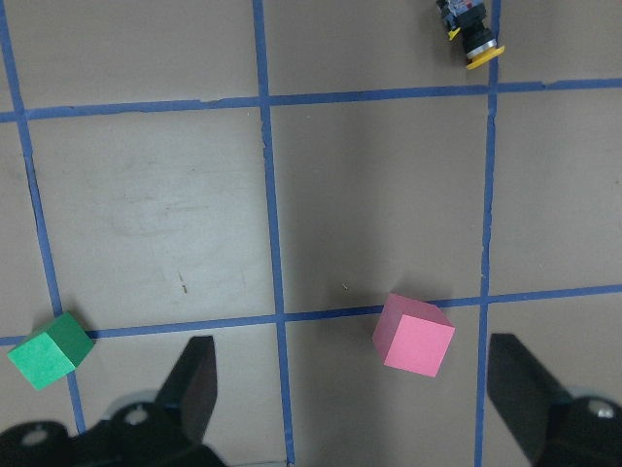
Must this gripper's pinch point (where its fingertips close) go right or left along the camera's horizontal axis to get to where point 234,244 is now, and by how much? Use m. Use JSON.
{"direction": "left", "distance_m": 0.102}

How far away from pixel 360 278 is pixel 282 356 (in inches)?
5.04

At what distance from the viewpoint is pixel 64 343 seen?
45.9 centimetres

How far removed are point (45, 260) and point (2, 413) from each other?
194 mm

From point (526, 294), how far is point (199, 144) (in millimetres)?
406

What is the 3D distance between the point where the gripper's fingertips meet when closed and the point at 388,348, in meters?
0.330

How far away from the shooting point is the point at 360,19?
1.476ft

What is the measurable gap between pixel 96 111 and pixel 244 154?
5.88 inches

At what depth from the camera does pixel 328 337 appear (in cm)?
52.5

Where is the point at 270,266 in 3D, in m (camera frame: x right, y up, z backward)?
(-0.053, -0.037, -0.500)

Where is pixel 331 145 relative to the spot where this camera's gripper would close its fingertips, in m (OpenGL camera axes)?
(0.002, 0.129, -0.316)

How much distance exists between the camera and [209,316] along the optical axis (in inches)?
19.98

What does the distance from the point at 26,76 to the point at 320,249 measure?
335 millimetres

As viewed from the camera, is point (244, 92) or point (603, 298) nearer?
point (244, 92)

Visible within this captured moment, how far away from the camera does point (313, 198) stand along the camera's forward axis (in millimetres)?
486

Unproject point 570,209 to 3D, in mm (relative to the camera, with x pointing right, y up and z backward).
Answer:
(286, 26, -515)

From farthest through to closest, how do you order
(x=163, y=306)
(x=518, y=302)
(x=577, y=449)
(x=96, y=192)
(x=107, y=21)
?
(x=518, y=302), (x=163, y=306), (x=96, y=192), (x=107, y=21), (x=577, y=449)

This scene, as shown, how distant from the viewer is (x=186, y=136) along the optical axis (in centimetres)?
46.1

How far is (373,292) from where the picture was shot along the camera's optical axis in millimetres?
517

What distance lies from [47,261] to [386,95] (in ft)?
1.296

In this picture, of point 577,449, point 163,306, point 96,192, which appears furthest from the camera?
point 163,306

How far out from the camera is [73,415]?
52.2 centimetres

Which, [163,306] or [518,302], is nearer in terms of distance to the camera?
[163,306]

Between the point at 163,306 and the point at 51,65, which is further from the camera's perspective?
the point at 163,306

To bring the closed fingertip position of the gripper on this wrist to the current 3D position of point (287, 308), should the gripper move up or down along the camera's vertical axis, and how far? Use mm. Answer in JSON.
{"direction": "down", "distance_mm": 48}

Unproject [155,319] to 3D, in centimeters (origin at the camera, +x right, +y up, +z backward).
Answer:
(-18.1, -9.7, -50.3)

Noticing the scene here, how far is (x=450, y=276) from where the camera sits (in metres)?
0.521
